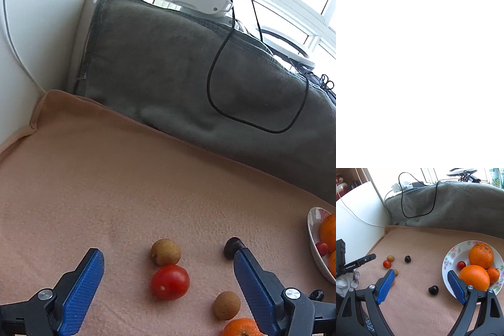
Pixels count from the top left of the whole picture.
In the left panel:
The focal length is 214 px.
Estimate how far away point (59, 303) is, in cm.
6.7
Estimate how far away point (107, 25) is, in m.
0.225
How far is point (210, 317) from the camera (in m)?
0.168
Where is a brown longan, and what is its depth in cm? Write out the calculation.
Position in the image: (165, 252)
Endpoints: (150, 254), (180, 249)
Size in the image = √((180 - 150)² + (254 - 249)²) = 30 px
Real size ≈ 2.7 cm
Depth = focal length × real size / size in the image = 214 × 2.7 / 30 = 19.3 cm
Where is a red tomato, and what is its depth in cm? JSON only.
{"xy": [170, 282], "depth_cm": 15.9}
